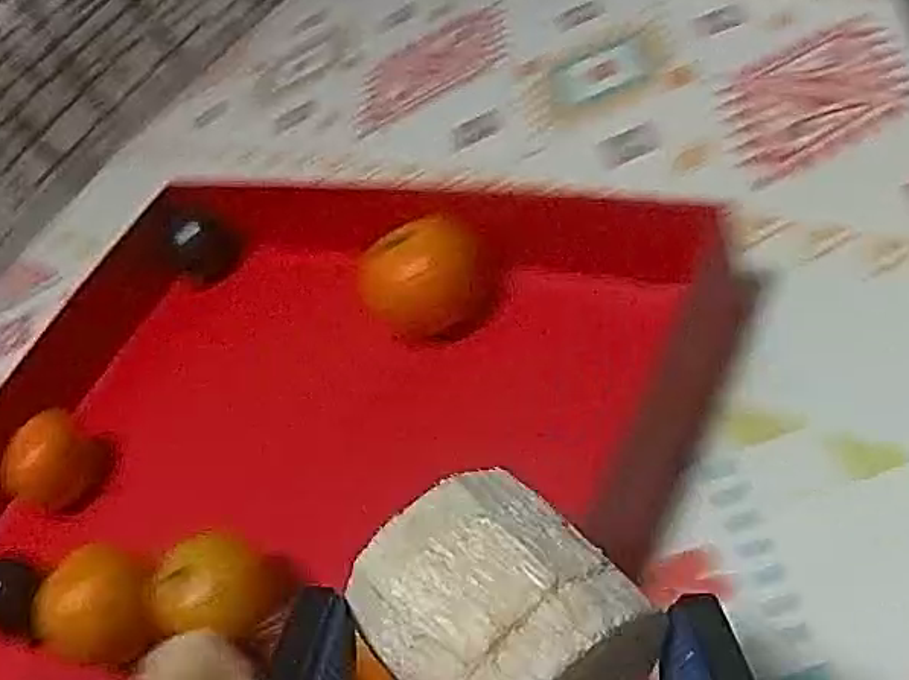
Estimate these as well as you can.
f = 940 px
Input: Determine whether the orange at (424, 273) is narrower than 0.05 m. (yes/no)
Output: Yes.
